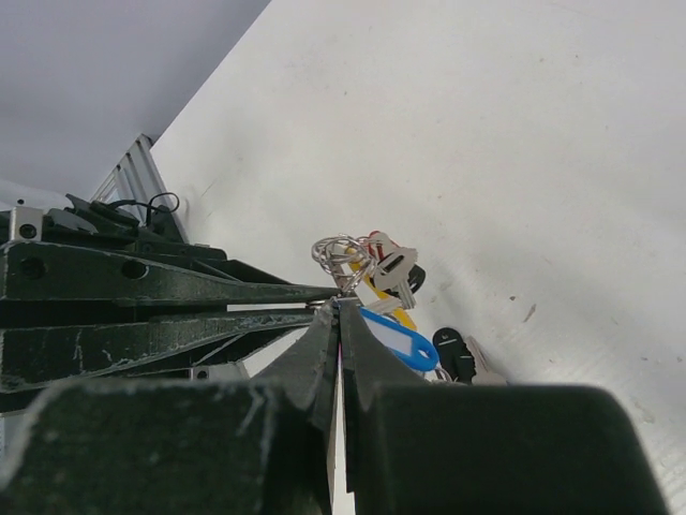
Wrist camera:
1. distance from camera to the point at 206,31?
68.0cm.
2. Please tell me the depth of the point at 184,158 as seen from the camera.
62.9cm.
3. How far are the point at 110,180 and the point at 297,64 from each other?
42.1cm.
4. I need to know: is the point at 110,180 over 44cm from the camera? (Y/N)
Y.
